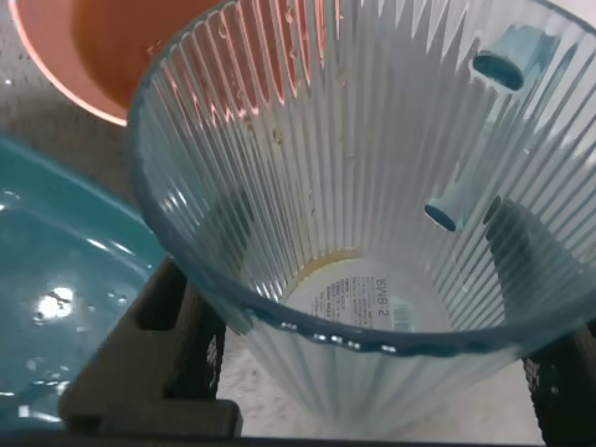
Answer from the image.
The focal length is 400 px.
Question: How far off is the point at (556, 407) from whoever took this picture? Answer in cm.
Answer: 7.8 centimeters.

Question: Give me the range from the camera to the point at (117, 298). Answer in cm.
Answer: 29.2 centimeters.

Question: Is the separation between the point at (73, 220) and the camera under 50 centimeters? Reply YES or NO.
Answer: YES.

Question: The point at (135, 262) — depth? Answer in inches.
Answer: 11.3 inches.

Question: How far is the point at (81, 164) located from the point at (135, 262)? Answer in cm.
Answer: 7.6 centimeters.

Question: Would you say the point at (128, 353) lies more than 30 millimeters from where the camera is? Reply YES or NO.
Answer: YES.

